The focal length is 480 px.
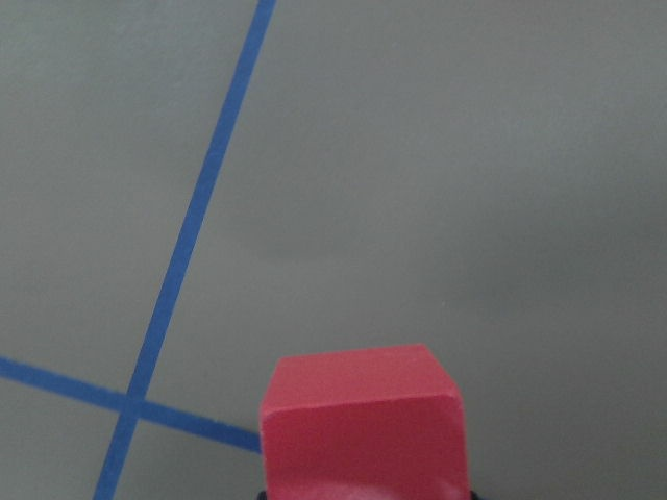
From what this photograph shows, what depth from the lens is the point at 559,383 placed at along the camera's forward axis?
26.5 centimetres

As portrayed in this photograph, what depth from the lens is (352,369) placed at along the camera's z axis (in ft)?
0.492

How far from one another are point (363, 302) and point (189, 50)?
0.590ft

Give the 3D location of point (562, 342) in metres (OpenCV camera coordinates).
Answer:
(0.127, 0.050, 0.268)

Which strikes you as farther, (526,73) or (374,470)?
(526,73)

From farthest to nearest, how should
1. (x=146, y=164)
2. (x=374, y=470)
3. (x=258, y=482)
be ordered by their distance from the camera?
1. (x=146, y=164)
2. (x=258, y=482)
3. (x=374, y=470)

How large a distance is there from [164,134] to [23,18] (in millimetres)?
113

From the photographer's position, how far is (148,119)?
11.00 inches

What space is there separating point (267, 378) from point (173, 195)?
11.5 cm

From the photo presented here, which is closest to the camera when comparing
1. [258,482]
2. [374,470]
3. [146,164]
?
[374,470]

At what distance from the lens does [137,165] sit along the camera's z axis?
27.6cm

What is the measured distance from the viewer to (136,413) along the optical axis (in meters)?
0.258

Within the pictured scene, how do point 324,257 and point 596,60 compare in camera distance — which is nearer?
point 324,257

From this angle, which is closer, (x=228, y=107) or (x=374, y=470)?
(x=374, y=470)

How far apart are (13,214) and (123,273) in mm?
72

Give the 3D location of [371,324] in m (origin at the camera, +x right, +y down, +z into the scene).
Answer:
(0.021, 0.040, 0.268)

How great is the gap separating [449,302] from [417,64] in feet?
0.467

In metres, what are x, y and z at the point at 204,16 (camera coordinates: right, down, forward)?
(-0.077, -0.141, 0.289)

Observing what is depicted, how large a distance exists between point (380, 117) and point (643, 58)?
0.544 feet

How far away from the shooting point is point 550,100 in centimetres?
28.8

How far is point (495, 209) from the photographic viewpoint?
277mm

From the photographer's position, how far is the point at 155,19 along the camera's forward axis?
0.288 m

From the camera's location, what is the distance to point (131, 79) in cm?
28.2
